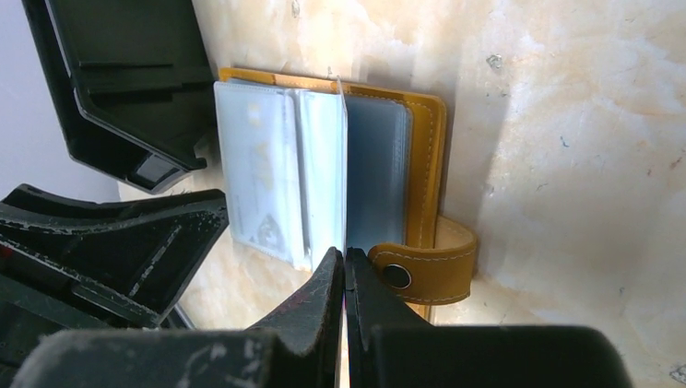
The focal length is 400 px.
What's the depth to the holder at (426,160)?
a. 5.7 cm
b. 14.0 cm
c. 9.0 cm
b. 14.0 cm
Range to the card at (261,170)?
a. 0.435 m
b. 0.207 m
b. 0.207 m
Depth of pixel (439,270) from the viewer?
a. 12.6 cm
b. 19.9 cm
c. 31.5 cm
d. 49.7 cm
a. 12.6 cm
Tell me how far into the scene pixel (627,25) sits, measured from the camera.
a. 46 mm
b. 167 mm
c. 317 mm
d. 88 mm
d. 88 mm
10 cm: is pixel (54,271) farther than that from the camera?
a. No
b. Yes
b. Yes
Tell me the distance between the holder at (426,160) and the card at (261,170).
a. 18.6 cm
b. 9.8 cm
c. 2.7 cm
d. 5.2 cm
b. 9.8 cm
